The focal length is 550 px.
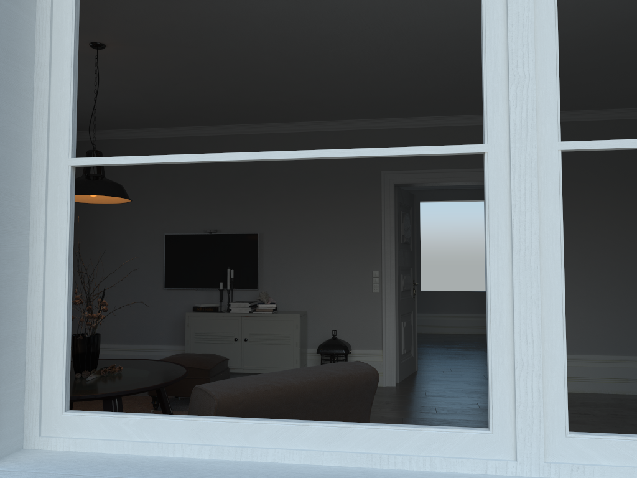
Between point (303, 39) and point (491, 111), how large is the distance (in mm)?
2788

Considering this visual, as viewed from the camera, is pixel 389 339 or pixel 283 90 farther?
pixel 389 339

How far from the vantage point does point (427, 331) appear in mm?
10096

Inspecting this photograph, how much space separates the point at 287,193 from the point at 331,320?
4.66ft

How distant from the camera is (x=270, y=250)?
232 inches

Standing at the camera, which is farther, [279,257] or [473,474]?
[279,257]

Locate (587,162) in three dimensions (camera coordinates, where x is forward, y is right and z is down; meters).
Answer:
(5.45, 2.66, -0.72)

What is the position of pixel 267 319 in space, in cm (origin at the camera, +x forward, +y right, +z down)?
(532, -49, 81)

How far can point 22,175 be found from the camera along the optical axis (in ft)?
4.29

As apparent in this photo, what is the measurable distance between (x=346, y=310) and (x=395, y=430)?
15.0 feet

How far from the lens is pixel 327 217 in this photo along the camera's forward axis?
5816 millimetres

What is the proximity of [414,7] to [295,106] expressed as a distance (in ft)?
7.07

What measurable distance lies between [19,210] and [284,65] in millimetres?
3192

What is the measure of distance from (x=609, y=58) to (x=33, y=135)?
4081 mm

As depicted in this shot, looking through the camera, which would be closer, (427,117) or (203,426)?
(203,426)

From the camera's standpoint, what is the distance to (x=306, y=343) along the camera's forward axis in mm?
5773

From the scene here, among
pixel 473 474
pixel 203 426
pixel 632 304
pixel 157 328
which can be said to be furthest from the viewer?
pixel 157 328

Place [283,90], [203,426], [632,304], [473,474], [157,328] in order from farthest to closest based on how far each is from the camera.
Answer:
[157,328], [632,304], [283,90], [203,426], [473,474]

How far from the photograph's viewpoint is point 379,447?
1.18 meters

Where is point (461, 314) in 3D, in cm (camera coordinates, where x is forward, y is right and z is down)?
(1005, 260, 144)

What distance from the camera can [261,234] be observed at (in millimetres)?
5918

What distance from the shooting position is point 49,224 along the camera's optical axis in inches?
52.5

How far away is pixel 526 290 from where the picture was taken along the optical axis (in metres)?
1.15
